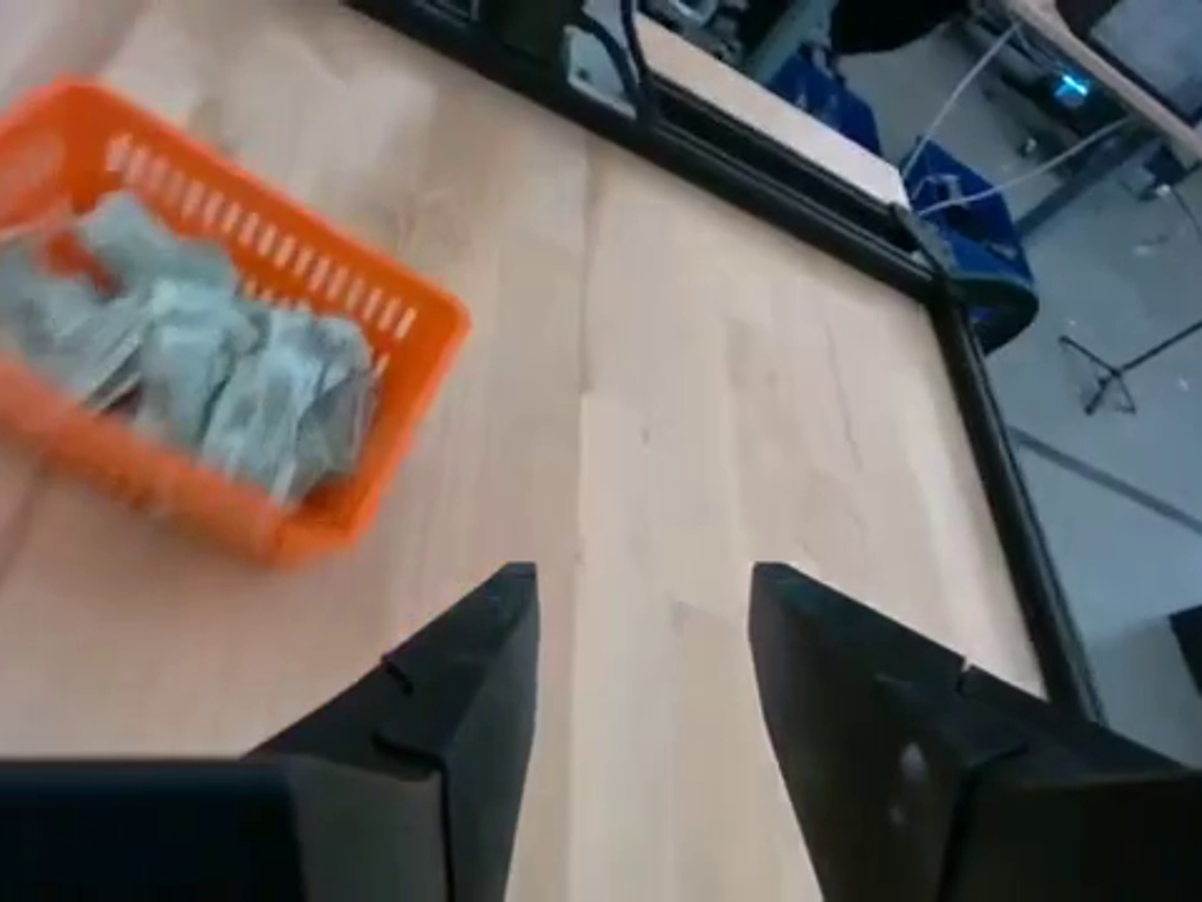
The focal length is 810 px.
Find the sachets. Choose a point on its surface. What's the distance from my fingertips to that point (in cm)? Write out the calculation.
Where the fingertips would meet: pixel (642, 596), depth ≈ 10.9 cm
Sachets: pixel (169, 339), depth ≈ 24.4 cm
Forward = object depth - fingertip depth = 24.4 - 10.9 = 13.5 cm
Right of the fingertips ≈ -13.0 cm
Down from the fingertips ≈ -5.4 cm
Distance = √(forward² + right² + down²) = √(13.5² + (-13.0)² + (-5.4)²) = 19.5 cm
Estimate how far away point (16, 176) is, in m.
0.24
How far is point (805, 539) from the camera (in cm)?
40.8
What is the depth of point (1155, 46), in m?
2.00
